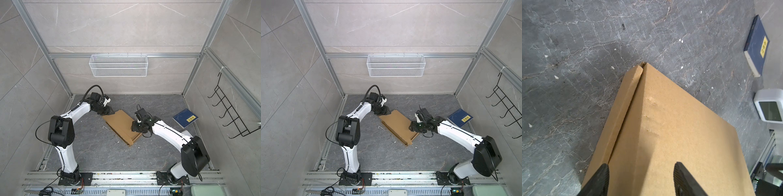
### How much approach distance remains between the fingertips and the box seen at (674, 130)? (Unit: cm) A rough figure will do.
Approx. 5 centimeters.

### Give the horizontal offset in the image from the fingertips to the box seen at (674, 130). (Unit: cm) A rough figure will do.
4 centimeters to the right.

